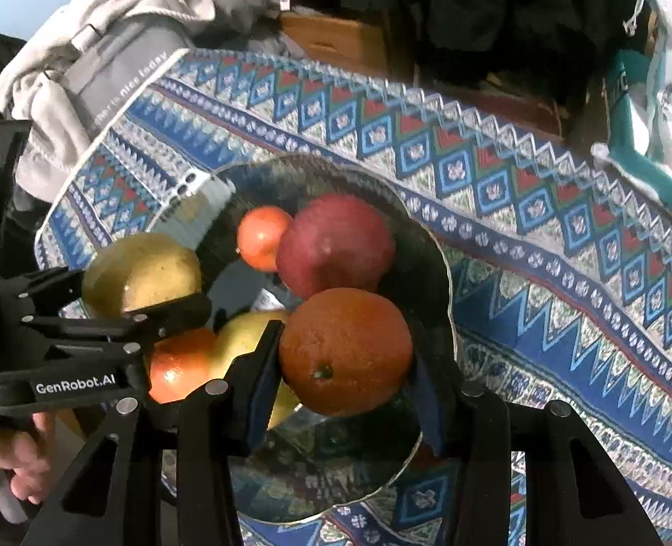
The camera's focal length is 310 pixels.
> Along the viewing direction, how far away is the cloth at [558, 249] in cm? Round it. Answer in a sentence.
The camera is 17cm from the cloth at [558, 249].
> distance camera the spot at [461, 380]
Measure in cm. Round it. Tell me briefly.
8cm, roughly.
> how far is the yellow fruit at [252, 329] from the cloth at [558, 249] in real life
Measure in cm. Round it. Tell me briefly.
About 20cm apart.
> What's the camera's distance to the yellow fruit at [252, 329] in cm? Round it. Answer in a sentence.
Its depth is about 16cm.
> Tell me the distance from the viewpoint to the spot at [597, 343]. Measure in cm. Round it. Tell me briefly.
Maybe 15cm.
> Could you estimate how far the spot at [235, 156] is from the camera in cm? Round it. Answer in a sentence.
The camera is 28cm from the spot at [235, 156].
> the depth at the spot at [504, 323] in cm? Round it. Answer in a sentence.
It's about 17cm away.
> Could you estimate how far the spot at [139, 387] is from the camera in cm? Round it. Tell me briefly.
9cm or so.
